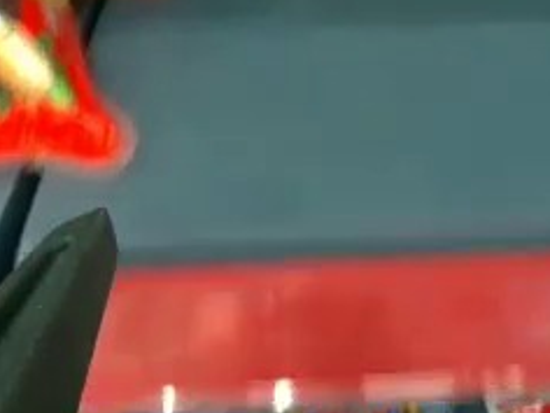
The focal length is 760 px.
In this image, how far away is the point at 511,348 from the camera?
0.661 feet

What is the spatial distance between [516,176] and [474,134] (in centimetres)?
2.4

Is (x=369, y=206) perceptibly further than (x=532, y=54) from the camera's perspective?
No

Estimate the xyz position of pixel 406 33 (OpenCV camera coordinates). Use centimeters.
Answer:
(5.1, -6.5, 29.1)

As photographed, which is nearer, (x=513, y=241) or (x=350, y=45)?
(x=513, y=241)

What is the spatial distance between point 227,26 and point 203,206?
109 millimetres

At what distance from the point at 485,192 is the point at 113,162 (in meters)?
0.112

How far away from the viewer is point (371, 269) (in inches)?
7.91

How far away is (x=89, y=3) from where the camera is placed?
12.92 inches

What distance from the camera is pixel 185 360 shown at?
0.684 feet

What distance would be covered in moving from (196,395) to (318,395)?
0.033 metres

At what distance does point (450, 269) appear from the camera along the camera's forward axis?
19.9cm

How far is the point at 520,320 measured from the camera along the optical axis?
20.0cm

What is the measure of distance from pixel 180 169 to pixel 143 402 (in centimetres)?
6.9

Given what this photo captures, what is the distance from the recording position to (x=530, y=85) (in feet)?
0.849

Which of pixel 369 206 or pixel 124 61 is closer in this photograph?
pixel 369 206

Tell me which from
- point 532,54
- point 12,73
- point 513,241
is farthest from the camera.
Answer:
point 532,54

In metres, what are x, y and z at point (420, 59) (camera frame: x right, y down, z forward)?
(0.053, -0.052, 0.275)

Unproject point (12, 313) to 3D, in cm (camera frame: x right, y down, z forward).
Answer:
(-3.5, 1.5, 10.7)

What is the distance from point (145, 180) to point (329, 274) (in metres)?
0.065

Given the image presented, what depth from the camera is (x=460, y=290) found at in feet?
0.655

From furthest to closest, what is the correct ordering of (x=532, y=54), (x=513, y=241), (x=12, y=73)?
(x=532, y=54), (x=12, y=73), (x=513, y=241)

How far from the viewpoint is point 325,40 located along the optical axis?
0.951 feet
